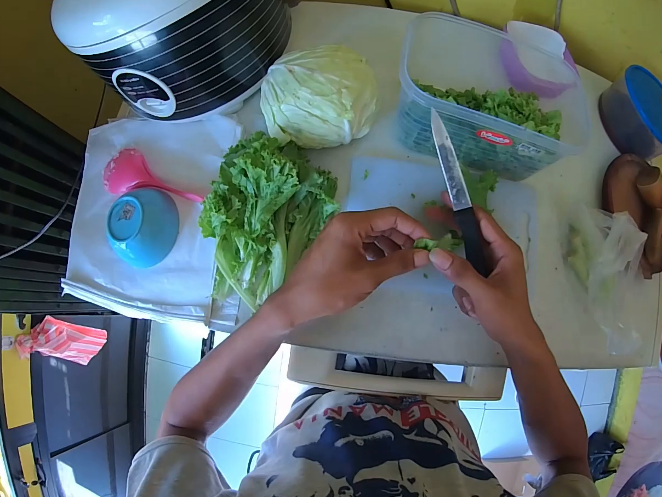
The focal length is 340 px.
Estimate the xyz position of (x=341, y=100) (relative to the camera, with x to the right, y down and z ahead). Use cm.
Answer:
(1.0, -15.2, 32.5)

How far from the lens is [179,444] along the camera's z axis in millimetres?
267

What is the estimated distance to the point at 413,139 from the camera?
373 millimetres

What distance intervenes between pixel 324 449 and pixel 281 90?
356 millimetres

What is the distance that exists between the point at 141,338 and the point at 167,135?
116.8 centimetres

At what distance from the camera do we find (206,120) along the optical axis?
39.6cm

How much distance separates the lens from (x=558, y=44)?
0.36m

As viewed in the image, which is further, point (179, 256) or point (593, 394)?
point (593, 394)

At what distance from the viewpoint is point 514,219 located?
369 millimetres

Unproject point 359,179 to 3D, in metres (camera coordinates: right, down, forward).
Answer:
(0.032, -0.078, 0.380)

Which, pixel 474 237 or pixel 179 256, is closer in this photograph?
pixel 474 237

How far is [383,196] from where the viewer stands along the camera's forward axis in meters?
0.38

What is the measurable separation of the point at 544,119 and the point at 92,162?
60.6 cm

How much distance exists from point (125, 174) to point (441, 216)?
1.285 feet

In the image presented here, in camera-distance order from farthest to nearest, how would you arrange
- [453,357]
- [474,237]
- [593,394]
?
[593,394], [453,357], [474,237]

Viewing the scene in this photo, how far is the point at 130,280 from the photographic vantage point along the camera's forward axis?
37.9cm

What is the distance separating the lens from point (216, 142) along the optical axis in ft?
1.27

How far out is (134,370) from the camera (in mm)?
1236

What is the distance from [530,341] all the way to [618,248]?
17.9 cm

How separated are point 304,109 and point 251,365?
0.852 ft

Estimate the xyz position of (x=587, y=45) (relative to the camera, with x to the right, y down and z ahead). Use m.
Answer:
(0.463, -0.376, 0.393)

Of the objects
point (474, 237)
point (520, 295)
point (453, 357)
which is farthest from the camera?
point (453, 357)
